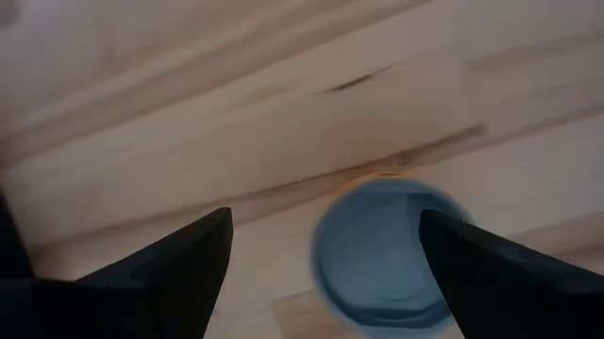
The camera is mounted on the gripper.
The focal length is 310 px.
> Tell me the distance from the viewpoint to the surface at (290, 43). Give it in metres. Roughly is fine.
I'd estimate 0.13 m.
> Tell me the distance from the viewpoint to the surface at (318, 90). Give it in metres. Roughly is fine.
I'd estimate 0.13 m.
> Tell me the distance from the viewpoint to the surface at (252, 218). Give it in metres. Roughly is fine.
I'd estimate 0.14 m.
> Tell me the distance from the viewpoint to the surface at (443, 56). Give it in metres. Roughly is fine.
I'd estimate 0.13 m.
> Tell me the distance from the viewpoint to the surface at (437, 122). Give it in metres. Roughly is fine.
I'd estimate 0.13 m.
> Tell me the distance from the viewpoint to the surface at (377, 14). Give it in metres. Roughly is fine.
I'd estimate 0.13 m.
